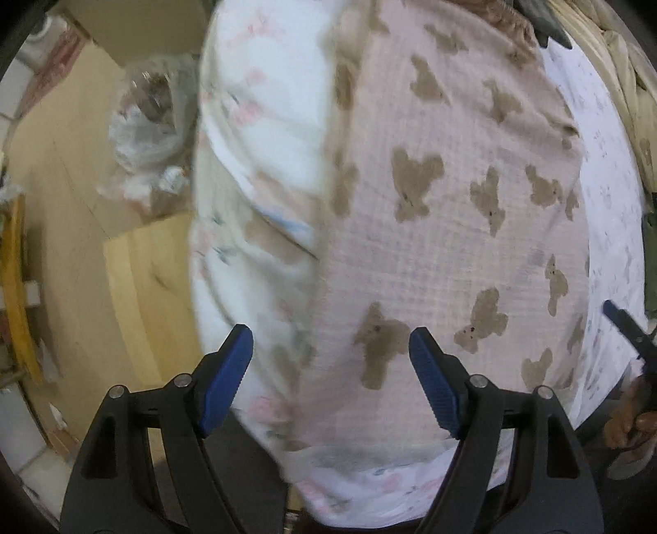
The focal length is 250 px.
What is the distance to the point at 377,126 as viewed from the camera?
131 mm

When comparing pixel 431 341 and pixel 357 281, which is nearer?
pixel 431 341

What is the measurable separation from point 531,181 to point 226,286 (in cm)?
24.8

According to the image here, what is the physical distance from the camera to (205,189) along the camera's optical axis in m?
0.140

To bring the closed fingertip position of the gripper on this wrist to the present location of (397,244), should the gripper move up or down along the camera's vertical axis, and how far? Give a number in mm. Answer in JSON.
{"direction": "up", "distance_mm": 47}

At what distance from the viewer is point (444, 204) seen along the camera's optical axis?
0.463 feet

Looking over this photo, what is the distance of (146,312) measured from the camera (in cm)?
44.5

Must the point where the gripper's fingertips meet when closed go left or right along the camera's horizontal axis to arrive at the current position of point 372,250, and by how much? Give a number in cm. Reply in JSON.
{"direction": "right", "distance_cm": 2.3}

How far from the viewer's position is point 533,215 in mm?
153

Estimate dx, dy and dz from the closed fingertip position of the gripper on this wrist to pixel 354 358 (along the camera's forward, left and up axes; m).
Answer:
(0.000, -0.013, -0.016)

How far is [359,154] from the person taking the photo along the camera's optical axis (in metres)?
0.133

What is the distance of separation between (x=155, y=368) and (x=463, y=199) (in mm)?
642

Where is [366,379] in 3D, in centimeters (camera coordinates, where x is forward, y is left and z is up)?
(13.3, -2.0, -6.5)

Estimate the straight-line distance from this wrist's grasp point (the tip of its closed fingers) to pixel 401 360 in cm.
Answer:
4.8

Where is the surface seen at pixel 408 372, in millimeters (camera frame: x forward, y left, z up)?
(139, -47, -65)

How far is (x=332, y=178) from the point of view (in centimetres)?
13.2

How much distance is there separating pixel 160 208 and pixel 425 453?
0.647 m

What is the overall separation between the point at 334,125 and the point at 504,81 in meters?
0.180

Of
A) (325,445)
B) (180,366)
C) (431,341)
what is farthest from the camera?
(180,366)

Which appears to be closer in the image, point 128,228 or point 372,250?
point 372,250

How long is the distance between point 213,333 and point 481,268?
18.2 cm

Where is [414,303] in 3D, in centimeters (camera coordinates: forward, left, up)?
(14.0, -4.9, -2.2)

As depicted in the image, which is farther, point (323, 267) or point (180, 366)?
point (180, 366)

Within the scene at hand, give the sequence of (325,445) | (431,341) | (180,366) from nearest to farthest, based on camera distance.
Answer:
(431,341) → (325,445) → (180,366)

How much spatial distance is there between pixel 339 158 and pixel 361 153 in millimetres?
13

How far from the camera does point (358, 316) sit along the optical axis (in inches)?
5.19

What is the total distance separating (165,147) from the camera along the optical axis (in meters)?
0.453
